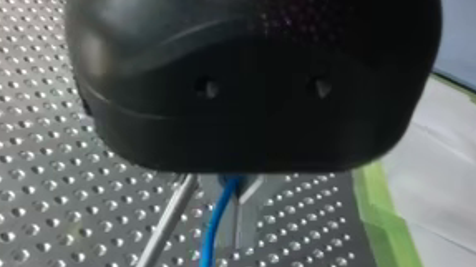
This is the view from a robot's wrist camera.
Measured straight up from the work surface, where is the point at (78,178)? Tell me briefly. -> Its height is 0.0 cm.
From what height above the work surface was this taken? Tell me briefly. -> It's 23.3 cm up.
